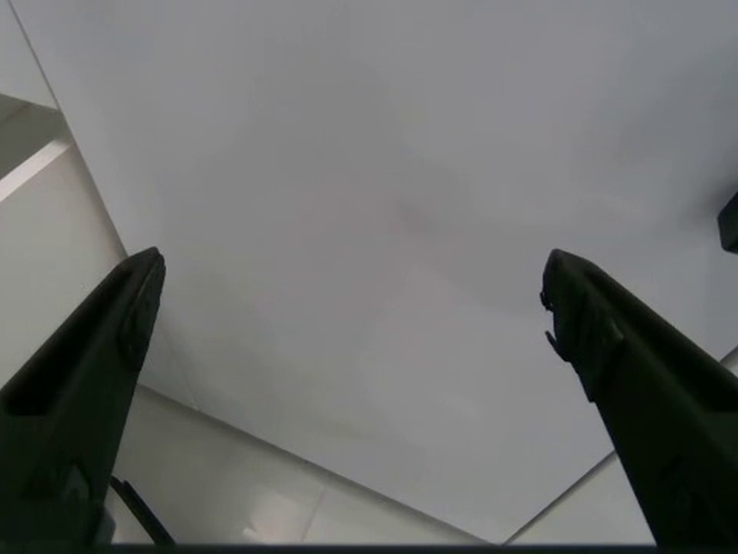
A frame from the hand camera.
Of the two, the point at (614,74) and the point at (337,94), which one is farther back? The point at (337,94).
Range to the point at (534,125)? 20.4 cm.
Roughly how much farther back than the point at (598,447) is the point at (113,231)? 8.0 cm.
